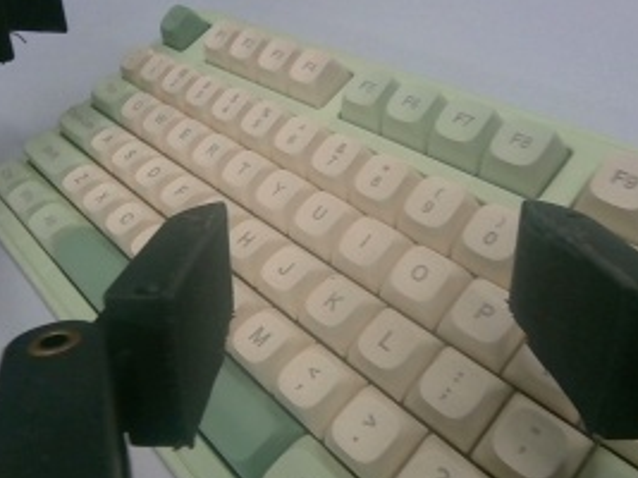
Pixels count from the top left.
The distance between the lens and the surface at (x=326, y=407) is 0.119 m.
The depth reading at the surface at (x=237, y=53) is 0.211 m.
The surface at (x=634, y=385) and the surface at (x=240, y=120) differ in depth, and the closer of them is the surface at (x=634, y=385).
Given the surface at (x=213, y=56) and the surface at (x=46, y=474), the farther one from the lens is the surface at (x=213, y=56).
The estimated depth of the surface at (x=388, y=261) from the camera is 0.137 m.
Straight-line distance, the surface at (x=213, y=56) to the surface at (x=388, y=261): 0.136 m.
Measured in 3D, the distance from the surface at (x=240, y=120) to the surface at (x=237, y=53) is 0.037 m.
